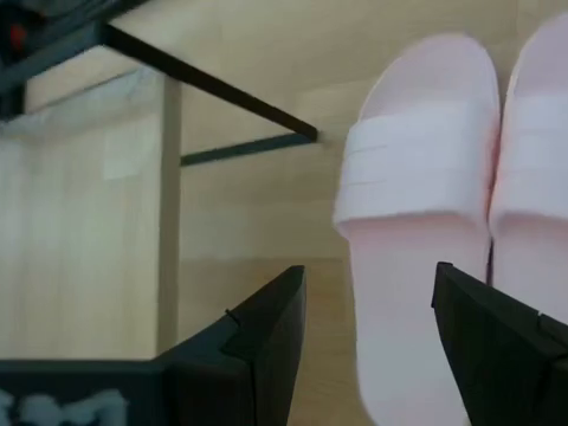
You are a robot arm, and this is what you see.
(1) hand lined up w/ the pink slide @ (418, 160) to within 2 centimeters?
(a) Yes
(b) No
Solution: b
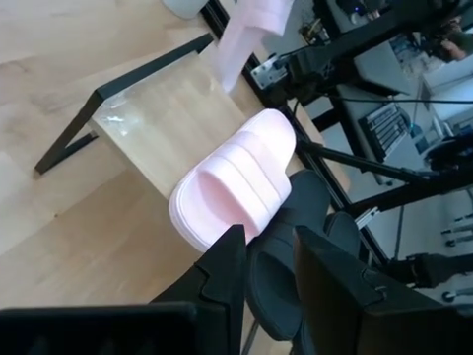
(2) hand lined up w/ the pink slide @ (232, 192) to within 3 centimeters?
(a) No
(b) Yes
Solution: a
